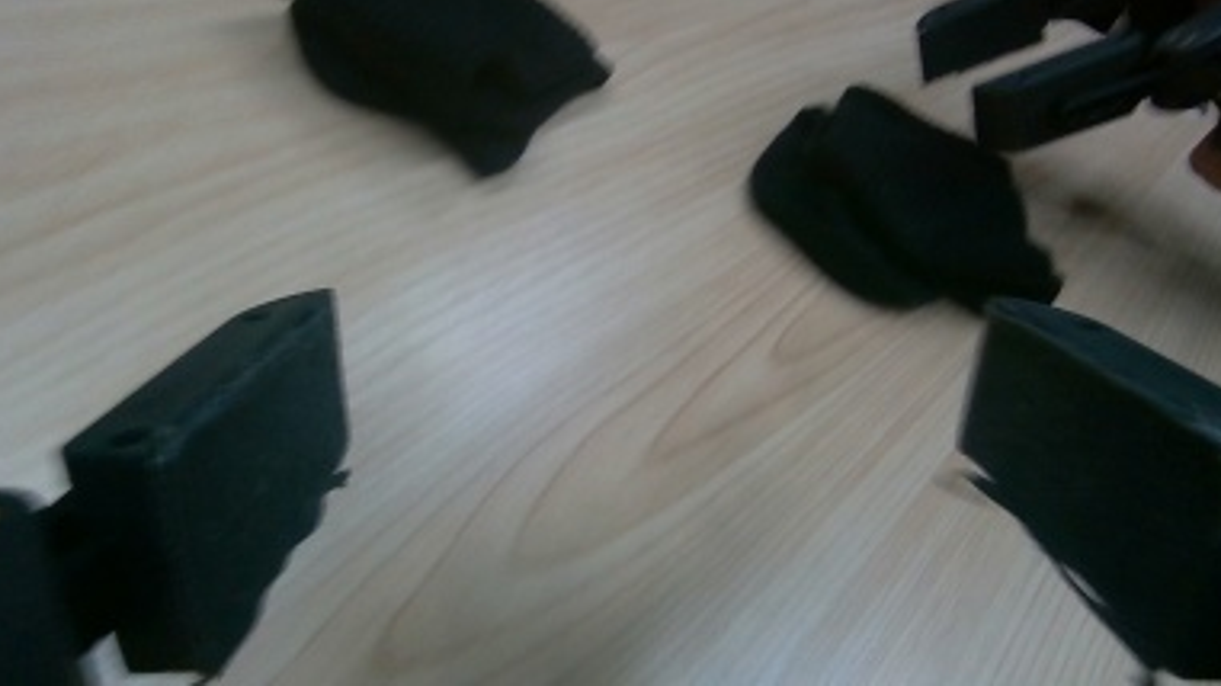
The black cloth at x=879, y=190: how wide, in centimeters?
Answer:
My estimate is 10.0 cm.
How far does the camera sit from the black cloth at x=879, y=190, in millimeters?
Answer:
It's 210 mm away.
